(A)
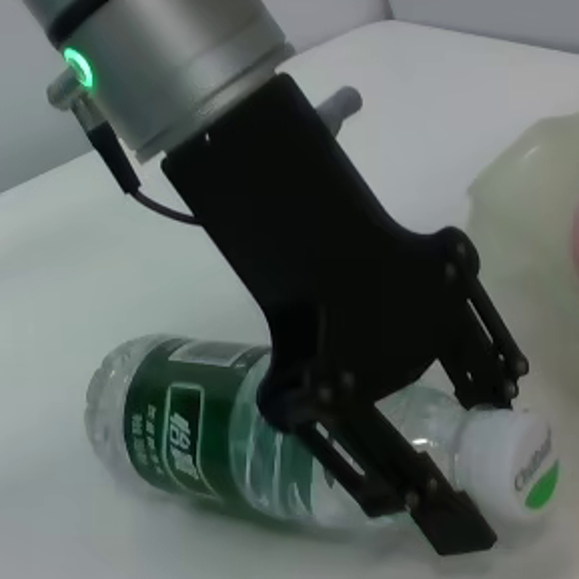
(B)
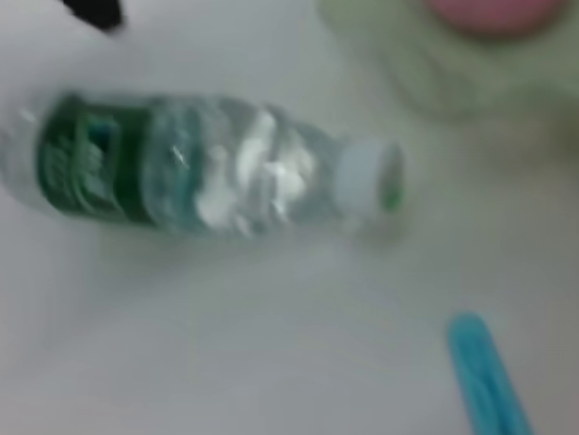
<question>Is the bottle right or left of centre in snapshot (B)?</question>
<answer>Left.</answer>
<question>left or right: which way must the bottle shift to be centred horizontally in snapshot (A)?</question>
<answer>Right.</answer>
